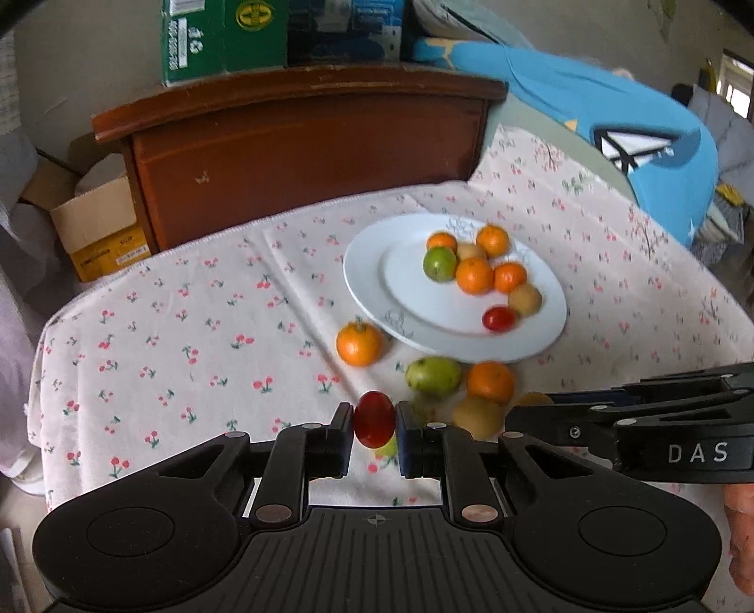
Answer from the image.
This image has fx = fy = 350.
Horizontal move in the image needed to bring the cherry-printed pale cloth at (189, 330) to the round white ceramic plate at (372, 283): right.
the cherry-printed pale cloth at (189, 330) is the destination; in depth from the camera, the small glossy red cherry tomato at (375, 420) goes farther
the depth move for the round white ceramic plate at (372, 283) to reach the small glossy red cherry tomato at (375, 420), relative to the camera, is closer
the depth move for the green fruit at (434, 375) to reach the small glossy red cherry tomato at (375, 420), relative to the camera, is closer
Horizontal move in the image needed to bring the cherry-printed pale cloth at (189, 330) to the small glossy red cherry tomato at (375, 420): right.
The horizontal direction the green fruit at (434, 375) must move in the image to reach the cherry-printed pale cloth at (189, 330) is left.
